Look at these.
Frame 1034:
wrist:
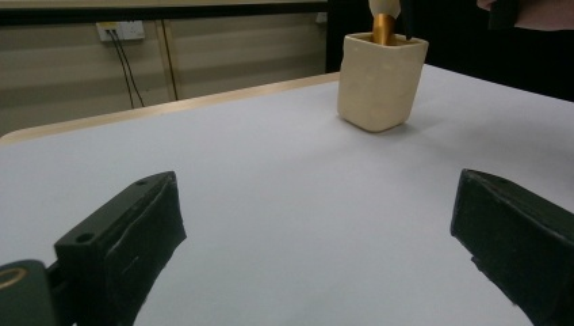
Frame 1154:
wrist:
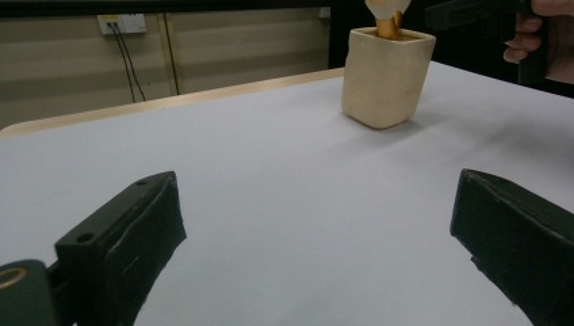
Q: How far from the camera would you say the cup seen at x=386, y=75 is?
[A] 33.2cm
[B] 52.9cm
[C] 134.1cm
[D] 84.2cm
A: [A] 33.2cm
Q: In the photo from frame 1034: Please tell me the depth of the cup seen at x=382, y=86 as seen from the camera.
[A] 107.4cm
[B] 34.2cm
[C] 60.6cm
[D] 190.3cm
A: [B] 34.2cm
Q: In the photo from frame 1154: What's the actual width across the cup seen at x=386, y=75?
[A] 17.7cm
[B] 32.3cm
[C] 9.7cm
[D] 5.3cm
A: [C] 9.7cm
